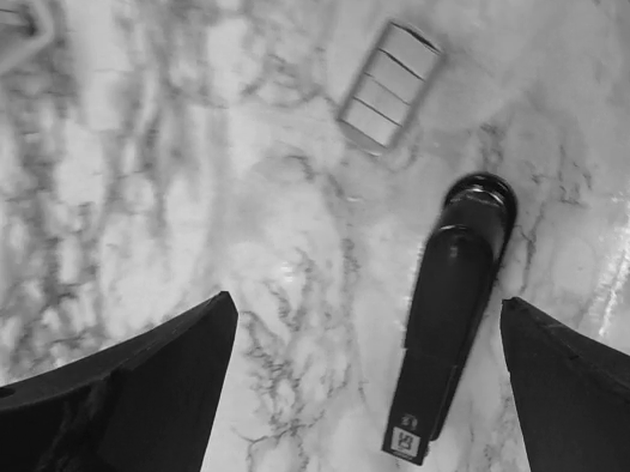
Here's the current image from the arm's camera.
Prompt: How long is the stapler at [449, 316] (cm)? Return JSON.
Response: {"result_cm": 15.1}

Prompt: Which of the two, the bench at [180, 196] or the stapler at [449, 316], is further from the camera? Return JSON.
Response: {"result": "bench"}

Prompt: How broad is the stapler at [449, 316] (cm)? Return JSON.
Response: {"result_cm": 2.8}

